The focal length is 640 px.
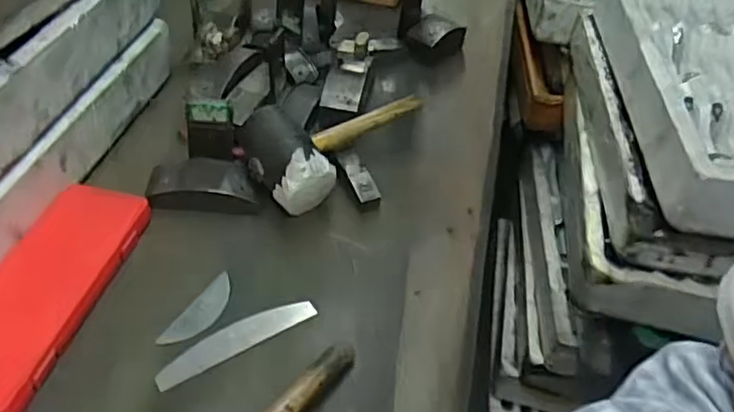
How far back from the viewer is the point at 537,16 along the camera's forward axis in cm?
132.2

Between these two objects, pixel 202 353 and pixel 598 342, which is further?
pixel 598 342

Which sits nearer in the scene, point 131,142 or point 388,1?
point 131,142

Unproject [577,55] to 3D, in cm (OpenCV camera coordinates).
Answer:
(38.5, -27.8, 119.5)

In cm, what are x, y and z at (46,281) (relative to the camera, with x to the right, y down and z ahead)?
(-30.6, 7.2, 60.4)

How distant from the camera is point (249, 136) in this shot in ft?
2.42

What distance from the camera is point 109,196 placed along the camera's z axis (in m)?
0.68

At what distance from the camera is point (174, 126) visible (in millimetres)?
840

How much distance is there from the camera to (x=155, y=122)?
32.57 inches

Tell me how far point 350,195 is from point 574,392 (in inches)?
25.95

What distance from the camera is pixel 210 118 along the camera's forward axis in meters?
0.69

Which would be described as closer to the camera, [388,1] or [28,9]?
[28,9]

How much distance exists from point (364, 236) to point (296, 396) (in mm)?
240

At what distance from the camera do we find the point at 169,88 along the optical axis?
0.86 metres

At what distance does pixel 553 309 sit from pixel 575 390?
149 mm

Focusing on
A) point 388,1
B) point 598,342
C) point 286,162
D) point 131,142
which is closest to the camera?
point 286,162

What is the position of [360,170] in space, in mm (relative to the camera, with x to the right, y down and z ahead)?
(-9, -42, 756)

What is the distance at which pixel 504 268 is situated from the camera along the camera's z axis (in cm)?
153.3

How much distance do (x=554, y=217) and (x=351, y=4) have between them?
23.44 inches

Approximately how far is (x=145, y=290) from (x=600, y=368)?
26.75 inches

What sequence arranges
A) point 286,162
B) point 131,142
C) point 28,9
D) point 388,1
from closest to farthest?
point 28,9 < point 286,162 < point 131,142 < point 388,1

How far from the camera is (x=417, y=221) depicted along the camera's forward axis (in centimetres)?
75.5

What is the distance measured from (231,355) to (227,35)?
0.43m
